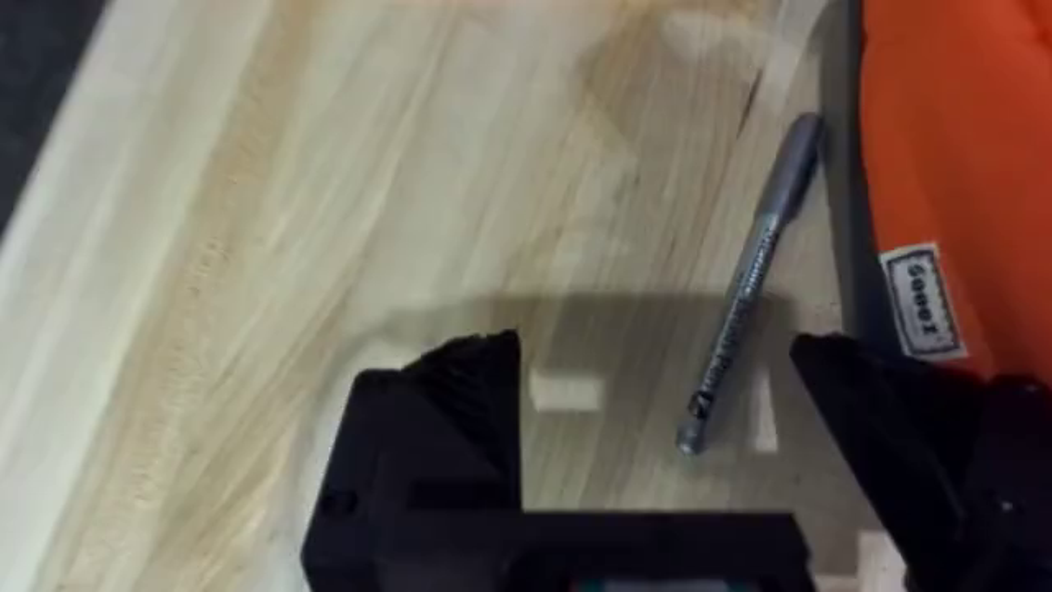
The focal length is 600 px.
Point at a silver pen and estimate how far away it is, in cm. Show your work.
Location: (748, 296)
Opposite edges: (682, 452), (815, 112)
Size in pixels = √((815 − 682)² + (452 − 112)²) = 365 px
Actual size ≈ 14.5 cm
Distance from the camera = focal length × actual size / size in pixels = 600 × 14.5 / 365 = 23.8 cm
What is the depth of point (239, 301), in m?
0.27
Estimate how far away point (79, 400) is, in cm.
27.2
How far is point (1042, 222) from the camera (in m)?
0.15
